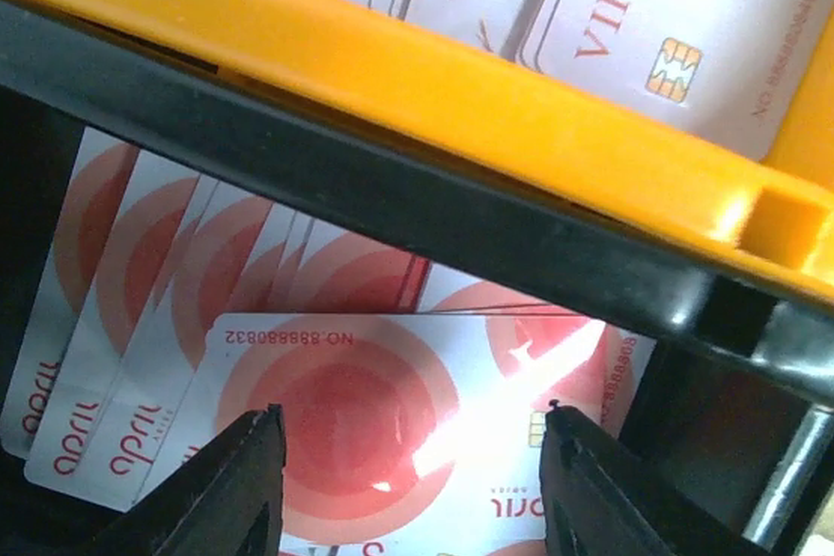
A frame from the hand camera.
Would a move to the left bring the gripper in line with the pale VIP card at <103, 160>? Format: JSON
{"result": true}

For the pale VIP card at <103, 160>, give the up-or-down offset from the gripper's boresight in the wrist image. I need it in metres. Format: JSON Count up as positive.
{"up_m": 0.030}

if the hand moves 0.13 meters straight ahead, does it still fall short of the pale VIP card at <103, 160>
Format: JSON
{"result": false}

